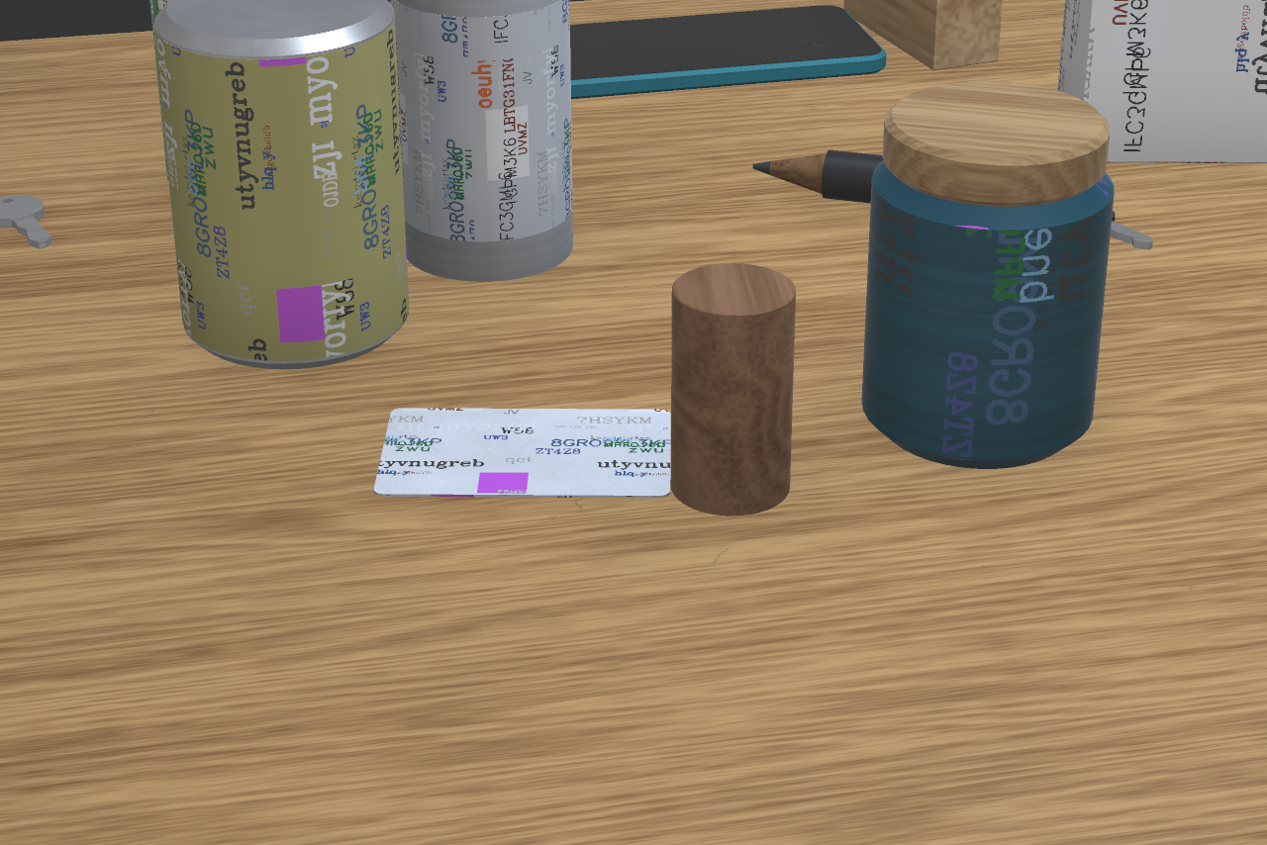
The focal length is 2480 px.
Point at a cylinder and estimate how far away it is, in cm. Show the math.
Position in the image: (731, 388)
Edge pixels: (729, 515), (734, 263)
Size in the image = √((734 − 729)² + (515 − 263)²) = 252 px
Physical size ≈ 7.1 cm
Distance from the camera = focal length × physical size ÷ size in the image = 2480 × 7.1 ÷ 252 = 69.9 cm
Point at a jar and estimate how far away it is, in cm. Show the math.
Position in the image: (987, 273)
Edge pixels: (966, 467), (1002, 82)
Size in the image = √((1002 − 966)² + (467 − 82)²) = 387 px
Physical size ≈ 11.4 cm
Distance from the camera = focal length × physical size ÷ size in the image = 2480 × 11.4 ÷ 387 = 73.1 cm
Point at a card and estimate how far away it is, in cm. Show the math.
Position in the image: (526, 453)
Edge pixels: (382, 452), (669, 453)
Size in the image = √((669 − 382)² + (453 − 452)²) = 287 px
Physical size ≈ 8.6 cm
Distance from the camera = focal length × physical size ÷ size in the image = 2480 × 8.6 ÷ 287 = 74.3 cm
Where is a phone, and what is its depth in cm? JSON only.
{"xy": [719, 50], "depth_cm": 103.3}
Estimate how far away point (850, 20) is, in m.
1.067
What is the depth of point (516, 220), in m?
0.840
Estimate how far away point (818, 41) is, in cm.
104.4
